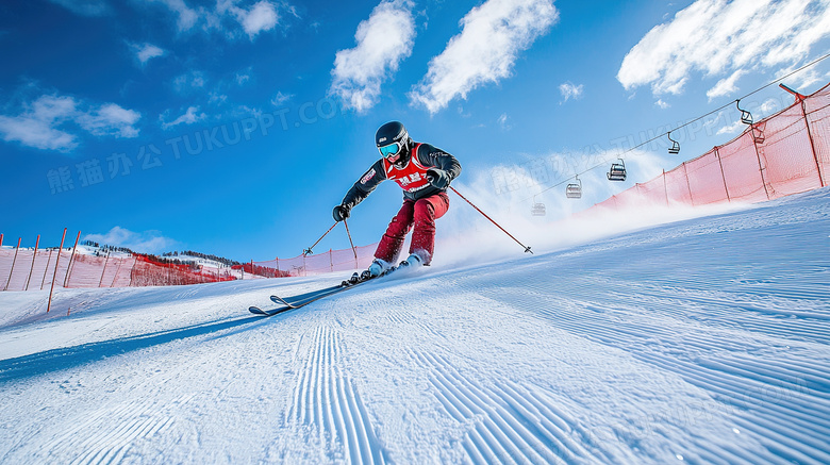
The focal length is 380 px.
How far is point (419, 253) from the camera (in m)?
3.51
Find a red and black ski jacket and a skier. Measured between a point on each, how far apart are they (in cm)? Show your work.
Red and black ski jacket: at (405, 175), depth ≈ 370.2 cm
Skier: at (417, 194), depth ≈ 371.9 cm
Difference across the image ≈ 21.7 cm
Depth difference = 371.9 - 370.2 = 1.7 cm
Straight-line distance = √(difference across the image² + depth difference²) = √(21.7² + 1.7²) = 21.8 cm
